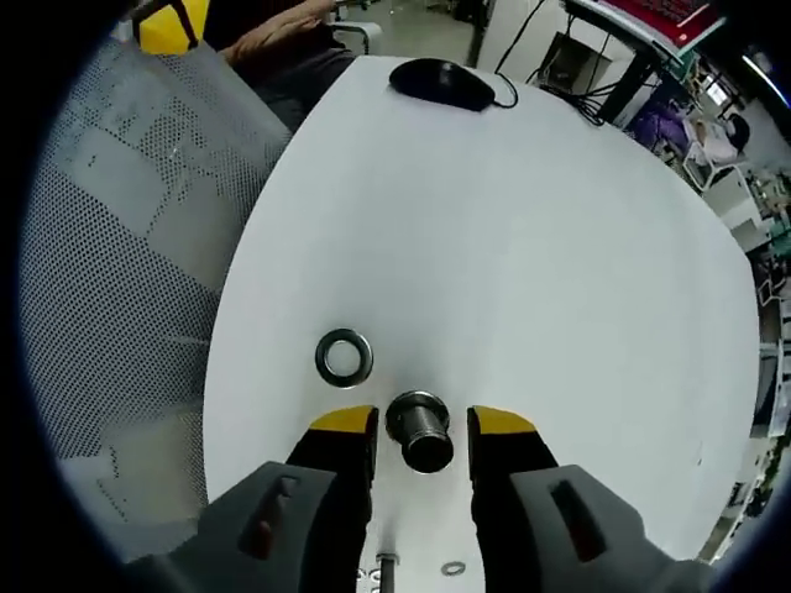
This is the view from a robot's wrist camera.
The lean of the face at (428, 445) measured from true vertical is 85 degrees.
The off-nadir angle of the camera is 13 degrees.
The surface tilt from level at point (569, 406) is 0 degrees.
